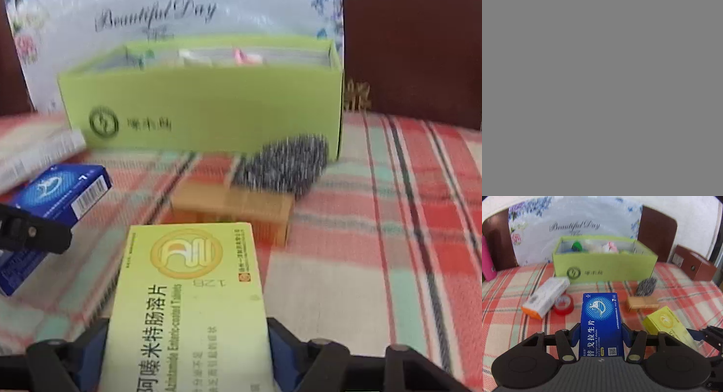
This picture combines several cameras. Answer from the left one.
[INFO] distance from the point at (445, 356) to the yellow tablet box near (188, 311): 149 millimeters
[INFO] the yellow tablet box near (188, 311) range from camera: 128 millimeters
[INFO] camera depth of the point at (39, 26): 444 millimeters
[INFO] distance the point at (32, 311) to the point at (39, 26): 451 millimeters
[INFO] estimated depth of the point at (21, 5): 427 millimeters
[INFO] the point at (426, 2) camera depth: 356 millimeters
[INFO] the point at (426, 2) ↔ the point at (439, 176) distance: 224 millimeters
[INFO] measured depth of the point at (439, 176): 312 millimeters
